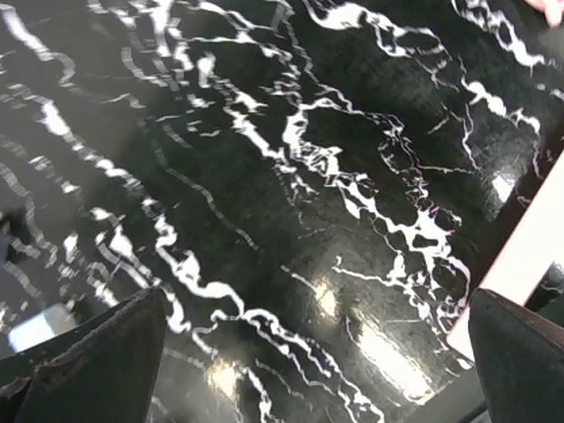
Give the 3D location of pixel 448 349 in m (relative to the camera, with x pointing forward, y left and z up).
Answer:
(0.371, -0.120, -0.100)

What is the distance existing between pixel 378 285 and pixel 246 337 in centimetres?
11.5

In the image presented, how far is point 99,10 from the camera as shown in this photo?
0.402 m

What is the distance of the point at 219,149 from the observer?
1.295ft

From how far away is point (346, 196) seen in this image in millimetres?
372

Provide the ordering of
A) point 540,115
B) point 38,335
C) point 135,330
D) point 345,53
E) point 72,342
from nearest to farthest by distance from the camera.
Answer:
point 72,342
point 135,330
point 540,115
point 345,53
point 38,335

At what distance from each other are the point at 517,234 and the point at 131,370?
24.9 cm

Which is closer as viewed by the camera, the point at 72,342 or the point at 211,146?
the point at 72,342

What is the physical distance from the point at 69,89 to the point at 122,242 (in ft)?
0.408

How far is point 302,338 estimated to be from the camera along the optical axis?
0.405 meters

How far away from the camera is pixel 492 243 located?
347 millimetres

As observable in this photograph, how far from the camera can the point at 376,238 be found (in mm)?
371

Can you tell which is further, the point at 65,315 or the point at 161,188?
the point at 65,315

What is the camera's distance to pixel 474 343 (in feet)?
0.464

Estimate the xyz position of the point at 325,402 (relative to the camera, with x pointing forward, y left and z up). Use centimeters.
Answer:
(41.0, -3.4, -15.0)

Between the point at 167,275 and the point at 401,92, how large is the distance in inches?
9.01

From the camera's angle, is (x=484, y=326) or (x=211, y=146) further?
(x=211, y=146)

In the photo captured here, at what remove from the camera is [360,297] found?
0.384 m

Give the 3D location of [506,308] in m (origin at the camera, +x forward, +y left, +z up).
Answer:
(0.120, -0.053, -0.023)

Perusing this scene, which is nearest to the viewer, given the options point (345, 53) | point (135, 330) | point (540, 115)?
point (135, 330)

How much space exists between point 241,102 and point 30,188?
7.92 inches

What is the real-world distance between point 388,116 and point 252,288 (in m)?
0.164

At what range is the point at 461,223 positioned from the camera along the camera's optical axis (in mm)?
351
